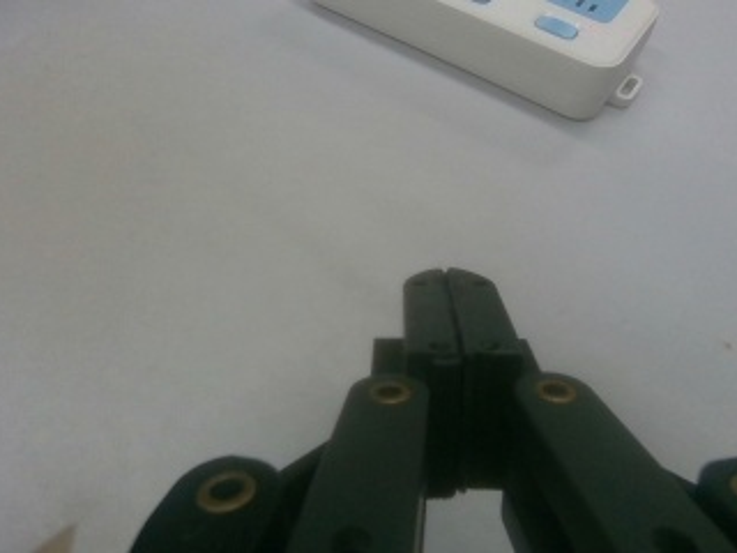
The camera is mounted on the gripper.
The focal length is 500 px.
Straight-line distance, the spot at x=712, y=408 to the spot at x=325, y=339? (Unit: inches)
Approximately 5 inches
So how far is the spot at x=447, y=282 from the spot at x=689, y=438? (Unit: inches)
Approximately 4 inches
In terms of distance from the camera, does the spot at x=107, y=162 exceed the spot at x=477, y=510? Answer yes or no.
Yes
The spot at x=447, y=282 — depth? (Unit: inches)
Approximately 5 inches
Can you tell if the spot at x=712, y=408 is closer to the camera than the spot at x=666, y=291? Answer yes or no.
Yes
From the camera, how far is the spot at x=325, y=339? (Unit: inches)
Approximately 6 inches
